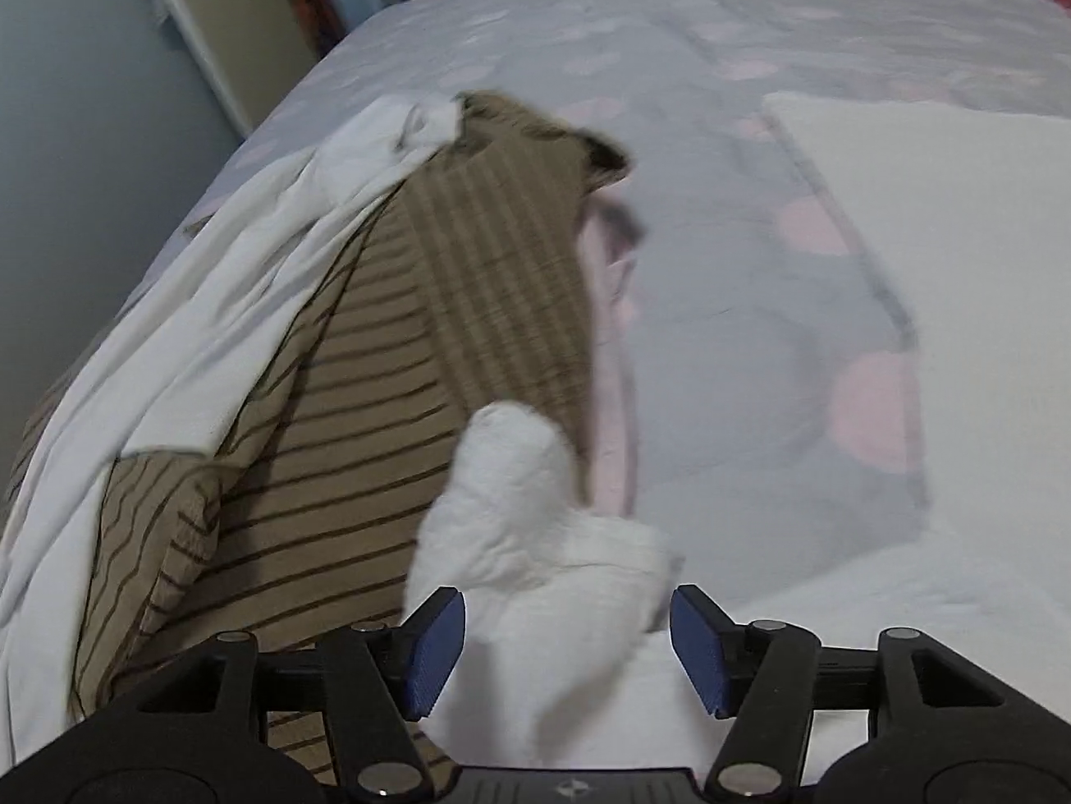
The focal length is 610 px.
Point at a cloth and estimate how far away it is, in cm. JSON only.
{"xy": [560, 585], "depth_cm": 20.2}
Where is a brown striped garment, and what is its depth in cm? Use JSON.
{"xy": [455, 304], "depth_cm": 25.5}
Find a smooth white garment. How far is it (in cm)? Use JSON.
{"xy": [168, 382], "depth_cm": 20.2}
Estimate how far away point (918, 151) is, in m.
0.38
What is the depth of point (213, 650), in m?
0.08
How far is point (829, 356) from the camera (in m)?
0.30
